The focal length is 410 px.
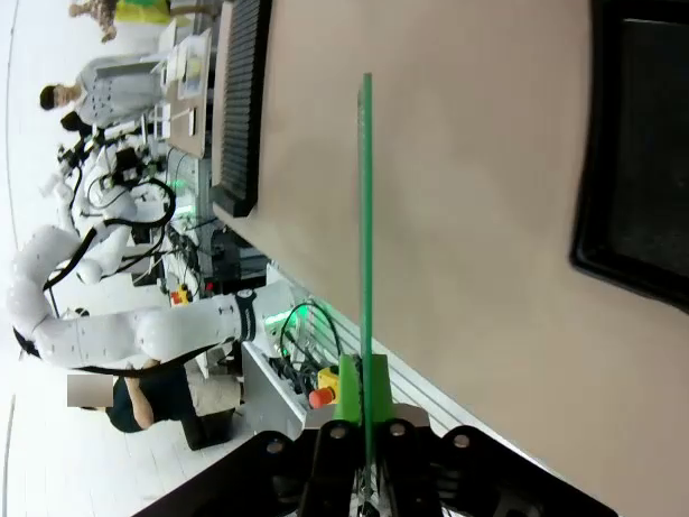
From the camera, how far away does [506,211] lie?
31.1 centimetres

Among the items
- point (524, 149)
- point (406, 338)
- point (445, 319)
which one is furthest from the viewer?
point (406, 338)

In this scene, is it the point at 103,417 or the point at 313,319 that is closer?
the point at 313,319

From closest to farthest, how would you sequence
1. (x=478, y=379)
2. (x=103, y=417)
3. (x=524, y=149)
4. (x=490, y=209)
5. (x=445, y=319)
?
(x=524, y=149) < (x=490, y=209) < (x=478, y=379) < (x=445, y=319) < (x=103, y=417)

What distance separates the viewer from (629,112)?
0.662 feet

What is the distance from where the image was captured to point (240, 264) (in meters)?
2.273

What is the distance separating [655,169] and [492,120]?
0.485ft

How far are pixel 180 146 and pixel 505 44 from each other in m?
2.193

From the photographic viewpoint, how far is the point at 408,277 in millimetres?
426

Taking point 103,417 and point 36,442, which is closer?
point 36,442

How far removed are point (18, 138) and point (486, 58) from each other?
5.350 meters

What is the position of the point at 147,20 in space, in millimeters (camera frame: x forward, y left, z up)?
(3600, 2216, 2678)

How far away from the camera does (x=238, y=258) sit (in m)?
2.267

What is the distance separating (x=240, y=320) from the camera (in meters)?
0.930

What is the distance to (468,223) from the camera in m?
0.347

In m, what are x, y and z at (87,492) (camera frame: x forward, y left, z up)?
(2.283, 1.998, -1.787)

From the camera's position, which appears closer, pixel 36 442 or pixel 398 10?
pixel 398 10

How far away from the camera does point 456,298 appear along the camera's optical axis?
0.371 m

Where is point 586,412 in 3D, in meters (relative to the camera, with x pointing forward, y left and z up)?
(0.257, -0.187, -0.118)

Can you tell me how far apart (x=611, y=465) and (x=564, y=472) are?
5.0cm

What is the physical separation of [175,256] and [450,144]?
236.3 centimetres

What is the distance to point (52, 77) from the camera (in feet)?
11.563

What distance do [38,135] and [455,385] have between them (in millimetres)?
5314
